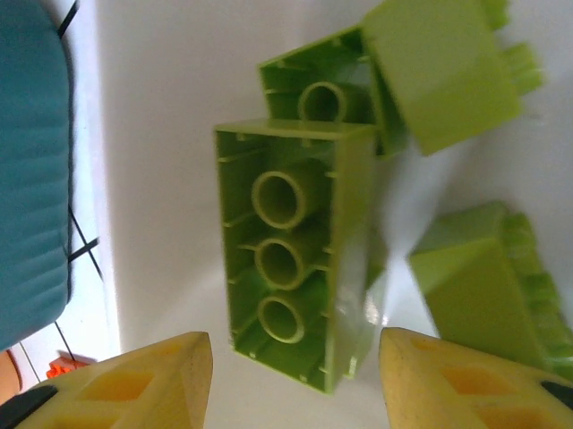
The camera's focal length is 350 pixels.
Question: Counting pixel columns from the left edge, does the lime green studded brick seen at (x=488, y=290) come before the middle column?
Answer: no

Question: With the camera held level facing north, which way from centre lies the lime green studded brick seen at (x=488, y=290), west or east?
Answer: east

